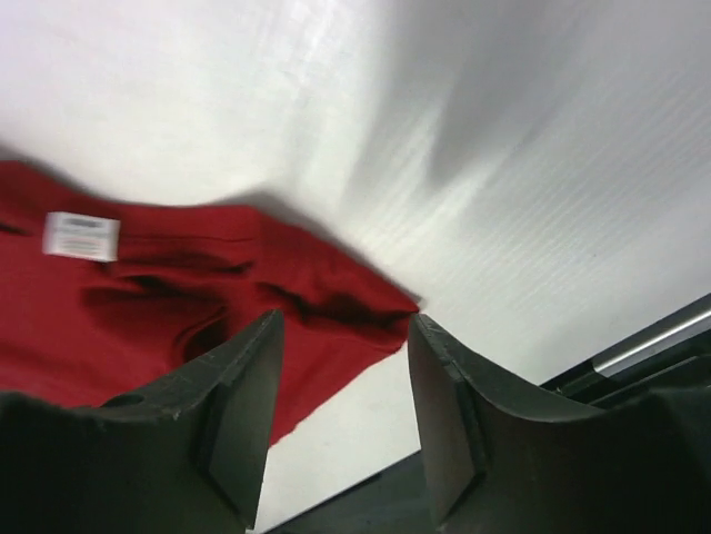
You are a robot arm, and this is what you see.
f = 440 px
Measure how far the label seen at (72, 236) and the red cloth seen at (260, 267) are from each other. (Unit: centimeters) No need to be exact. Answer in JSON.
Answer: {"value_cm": 9}
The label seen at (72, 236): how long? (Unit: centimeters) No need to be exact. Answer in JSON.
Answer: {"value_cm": 3}
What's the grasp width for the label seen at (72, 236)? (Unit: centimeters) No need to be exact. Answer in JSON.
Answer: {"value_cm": 2}
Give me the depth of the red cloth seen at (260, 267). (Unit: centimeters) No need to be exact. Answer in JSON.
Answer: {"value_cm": 19}
